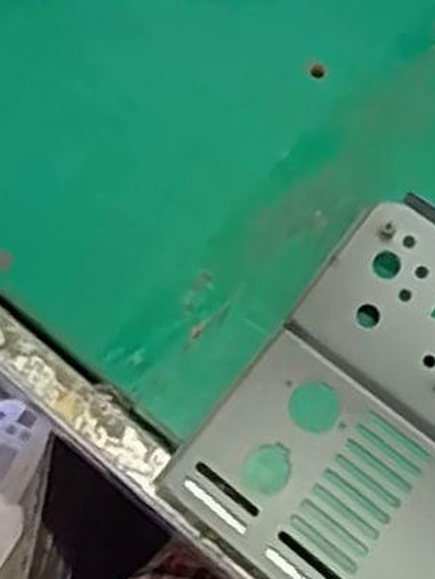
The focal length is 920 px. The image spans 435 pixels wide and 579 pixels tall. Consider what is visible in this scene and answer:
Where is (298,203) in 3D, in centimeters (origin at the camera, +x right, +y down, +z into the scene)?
(4.1, -4.3, 46.2)

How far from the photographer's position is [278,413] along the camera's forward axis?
0.420 metres

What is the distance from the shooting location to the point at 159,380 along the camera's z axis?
1.407ft

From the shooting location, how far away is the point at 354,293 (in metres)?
0.426

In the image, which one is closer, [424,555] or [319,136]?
[424,555]

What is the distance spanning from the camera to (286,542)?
403 millimetres

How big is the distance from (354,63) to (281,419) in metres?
0.198

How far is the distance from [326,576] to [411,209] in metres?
0.165

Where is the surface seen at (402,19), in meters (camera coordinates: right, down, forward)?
(0.103, -0.150, 0.496)

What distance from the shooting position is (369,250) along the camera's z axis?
427 millimetres

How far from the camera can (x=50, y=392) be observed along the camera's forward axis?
0.432 m

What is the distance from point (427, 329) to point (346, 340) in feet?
0.120

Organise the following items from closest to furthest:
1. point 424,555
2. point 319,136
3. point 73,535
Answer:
point 424,555 < point 319,136 < point 73,535

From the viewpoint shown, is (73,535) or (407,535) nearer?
(407,535)

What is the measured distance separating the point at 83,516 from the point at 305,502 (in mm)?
419

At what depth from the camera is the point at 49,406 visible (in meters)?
0.431

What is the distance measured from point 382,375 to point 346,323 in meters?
0.028

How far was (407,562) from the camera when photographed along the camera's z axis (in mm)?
398

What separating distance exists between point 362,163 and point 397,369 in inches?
4.41

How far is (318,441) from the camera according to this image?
0.416 m

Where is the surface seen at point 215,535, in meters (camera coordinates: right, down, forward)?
(0.000, 0.103, 0.408)

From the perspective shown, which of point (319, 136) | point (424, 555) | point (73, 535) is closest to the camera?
point (424, 555)
